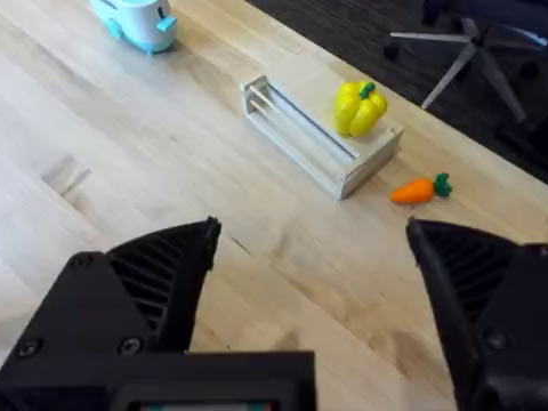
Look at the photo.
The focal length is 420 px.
Operator: distance the light blue toy at pixel (x=139, y=23) and the yellow pepper toy at pixel (x=359, y=107)
I need it in inches. Roughly is fine. Digits only.
Robot: 13
Operator: From the camera's point of view, which is nearer: the small wooden rack at pixel (x=316, y=136) or the surface at (x=540, y=37)?
Robot: small wooden rack at pixel (x=316, y=136)
Operator: Check if the yellow pepper toy at pixel (x=359, y=107) is closer to camera than the surface at (x=247, y=131).
Robot: Yes
Operator: What's the depth of the orange carrot toy at pixel (x=419, y=191) in this frame (inches)? Roughly is fine. Digits only.
Robot: 20
Operator: The surface at (x=345, y=336) further away than the light blue toy at pixel (x=139, y=23)?
Robot: No
Operator: Find the distance between the small wooden rack at pixel (x=316, y=136) and the orange carrot toy at pixel (x=419, y=191). I need it in inches. Roughly is fine. Digits only.
Robot: 6
